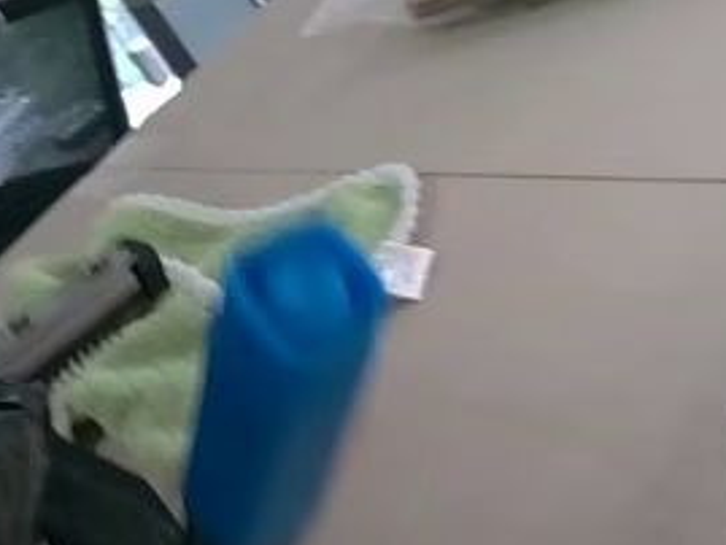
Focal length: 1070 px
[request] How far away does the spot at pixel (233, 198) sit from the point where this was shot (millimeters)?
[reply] The camera is 544 mm from the spot at pixel (233, 198).
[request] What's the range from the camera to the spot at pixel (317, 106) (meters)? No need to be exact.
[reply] I'd say 0.57 m.
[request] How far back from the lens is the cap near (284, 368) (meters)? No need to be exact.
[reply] Depth: 0.10 m.
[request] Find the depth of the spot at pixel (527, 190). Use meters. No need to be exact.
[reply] Maybe 0.40 m.
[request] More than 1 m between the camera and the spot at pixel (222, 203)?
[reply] No.
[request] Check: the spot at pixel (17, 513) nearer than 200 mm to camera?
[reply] Yes.
